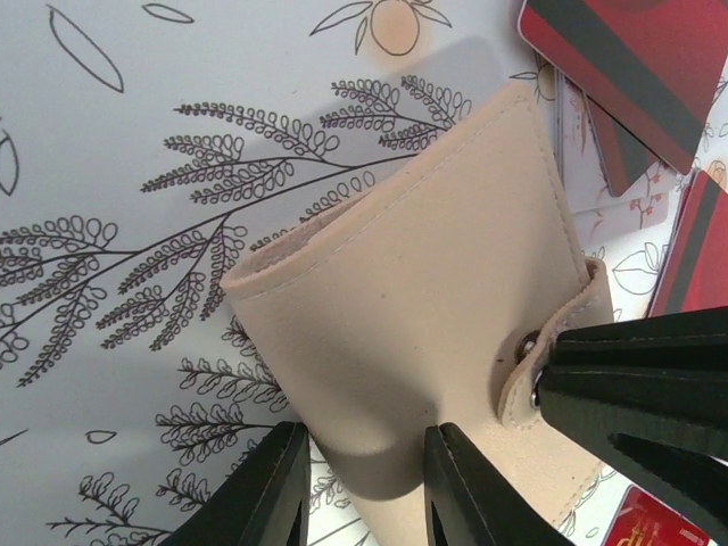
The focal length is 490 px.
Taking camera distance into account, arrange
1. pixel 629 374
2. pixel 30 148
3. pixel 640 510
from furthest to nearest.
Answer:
pixel 640 510, pixel 629 374, pixel 30 148

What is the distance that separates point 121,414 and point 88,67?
5.4cm

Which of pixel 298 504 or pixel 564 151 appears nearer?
pixel 298 504

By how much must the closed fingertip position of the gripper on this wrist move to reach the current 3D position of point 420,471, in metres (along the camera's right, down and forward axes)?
(0.010, 0.006, 0.003)

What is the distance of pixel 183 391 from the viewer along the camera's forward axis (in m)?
0.085

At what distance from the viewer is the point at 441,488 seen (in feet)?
0.263

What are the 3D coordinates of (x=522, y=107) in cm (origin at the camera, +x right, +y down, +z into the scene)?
(3.1, -3.2, 9.6)

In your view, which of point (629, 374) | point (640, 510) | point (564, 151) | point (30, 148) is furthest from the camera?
point (640, 510)

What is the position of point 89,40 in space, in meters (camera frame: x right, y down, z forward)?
(-0.040, -0.034, 0.070)

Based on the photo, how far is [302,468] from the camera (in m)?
0.090

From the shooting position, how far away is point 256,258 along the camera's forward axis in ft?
0.277

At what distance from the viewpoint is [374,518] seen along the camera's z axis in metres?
0.102

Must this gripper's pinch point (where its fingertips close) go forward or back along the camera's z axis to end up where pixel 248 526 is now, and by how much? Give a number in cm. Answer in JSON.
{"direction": "back", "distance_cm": 3.7}

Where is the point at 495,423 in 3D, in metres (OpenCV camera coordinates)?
(0.029, 0.033, 0.107)

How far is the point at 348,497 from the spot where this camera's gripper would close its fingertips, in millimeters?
20

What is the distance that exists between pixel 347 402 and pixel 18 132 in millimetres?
65

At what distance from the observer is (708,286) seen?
178 millimetres

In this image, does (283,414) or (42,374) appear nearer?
(42,374)

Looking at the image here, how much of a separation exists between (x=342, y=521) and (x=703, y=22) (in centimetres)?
17.3

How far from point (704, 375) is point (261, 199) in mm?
80

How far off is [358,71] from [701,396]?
3.19 inches

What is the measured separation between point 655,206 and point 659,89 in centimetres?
3.5

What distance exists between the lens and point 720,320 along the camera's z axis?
0.087m

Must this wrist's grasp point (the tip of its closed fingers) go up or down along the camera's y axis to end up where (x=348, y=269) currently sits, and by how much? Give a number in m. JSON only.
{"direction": "up", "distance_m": 0.035}

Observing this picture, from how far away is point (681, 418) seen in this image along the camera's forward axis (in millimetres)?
79

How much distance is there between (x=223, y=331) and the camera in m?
0.087
